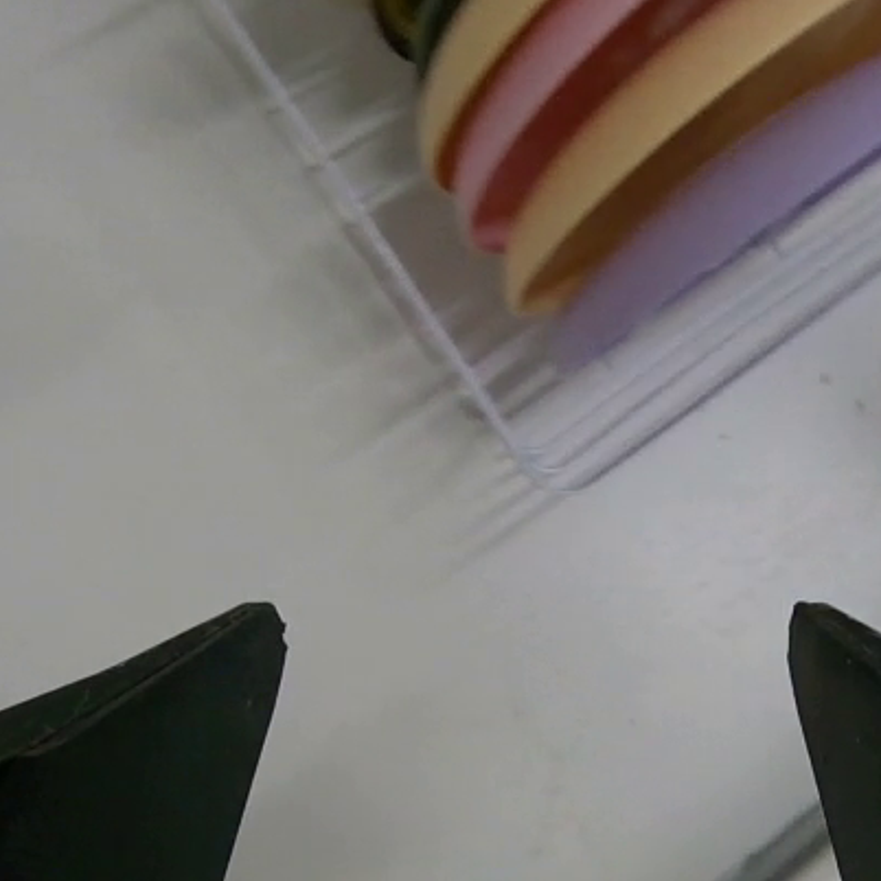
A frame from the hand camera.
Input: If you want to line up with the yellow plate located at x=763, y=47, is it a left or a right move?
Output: right
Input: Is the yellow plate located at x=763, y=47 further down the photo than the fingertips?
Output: no
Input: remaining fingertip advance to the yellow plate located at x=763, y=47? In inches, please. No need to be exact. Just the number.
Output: 7
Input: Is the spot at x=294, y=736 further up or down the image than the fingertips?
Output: down
